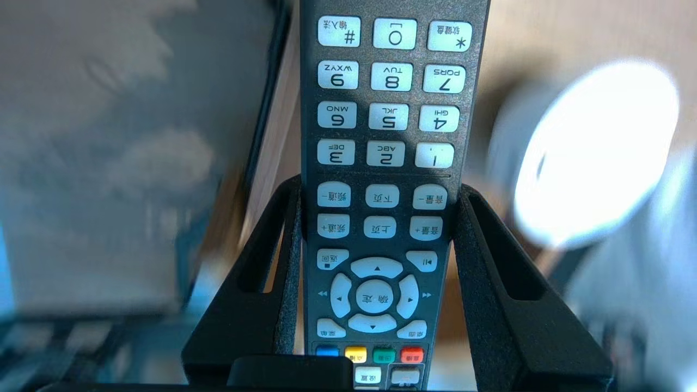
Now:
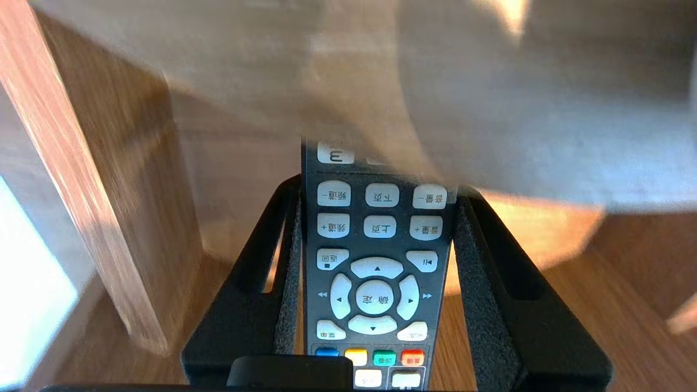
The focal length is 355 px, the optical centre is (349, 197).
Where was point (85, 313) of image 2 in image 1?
[224, 214]
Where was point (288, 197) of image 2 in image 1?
on the gripper
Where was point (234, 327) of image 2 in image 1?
on the gripper
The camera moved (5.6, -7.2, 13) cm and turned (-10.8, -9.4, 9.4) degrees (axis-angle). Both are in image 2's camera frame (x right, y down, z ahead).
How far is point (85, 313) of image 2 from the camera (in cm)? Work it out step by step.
Match in image 1: (224, 214)
Lens distortion: small
Without the rotation = (224, 214) rotated by (10.8, 9.4, -9.4) degrees = (285, 162)
Disparity in x = 285 - 85 = 200 px
Pixels from centre = 285 - 349 = -64 px
Depth = (focal length * move right - pixels from centre * move ahead) / disparity = (355 * 5.6 - (-64) * 13) / 200 = (1988 - (-832)) / 200 = 2820 / 200 = 14.1 cm
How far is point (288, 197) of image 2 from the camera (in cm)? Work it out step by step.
Match in image 1: it moves with the camera, so can't triangulate
Depth by eye ≈ 11.6 cm
